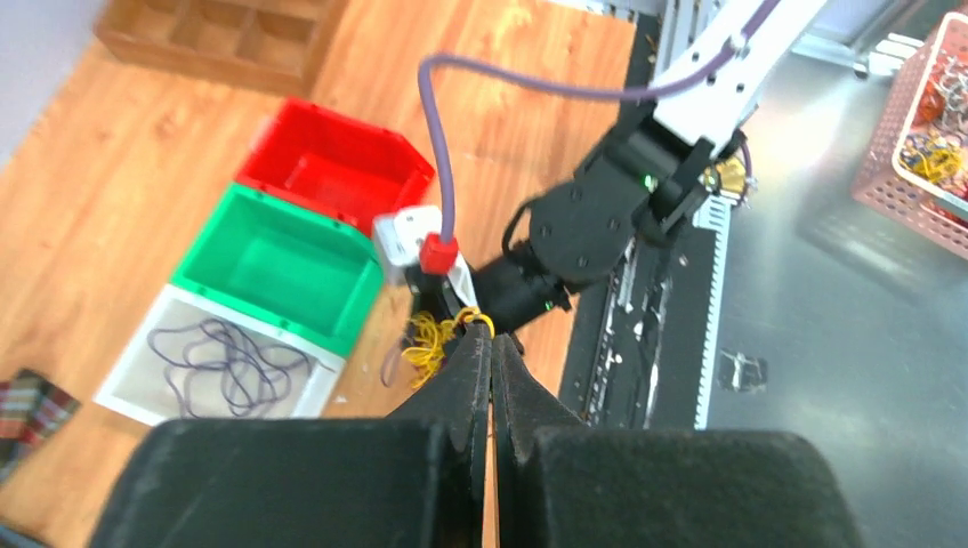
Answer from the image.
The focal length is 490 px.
(1) Does the green bin near (x=273, y=268) surpass 60 mm in width? Write 1 for yes and 0 for no.
Solution: 1
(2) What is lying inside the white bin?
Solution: A tangled purplish-grey cord
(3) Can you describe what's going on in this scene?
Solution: A robot arm reaches over a wooden work surface with a small tangle of yellow cord or string at its gripper. Red, green and white bins sit in a row nearby, along with a wooden tray with compartments. To the right are a metallic grey surface and a pink basket full of mixed, tangled-looking items.
(4) Give me the longest visible dimension of the green bin near (x=273, y=268). Reply in plain English.
Solution: The span of the green bin near (x=273, y=268) along its longest direction is 183 mm.
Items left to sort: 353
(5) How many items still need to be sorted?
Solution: 353 items
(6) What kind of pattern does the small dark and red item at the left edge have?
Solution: Plaid
(7) quick check: the red bin near (x=332, y=171) or the white bin near (x=131, y=387) closer to cam? Reply in plain English.
Solution: Looking at the red bin near (x=332, y=171) and the white bin near (x=131, y=387), what sits nearer the lens is the white bin.
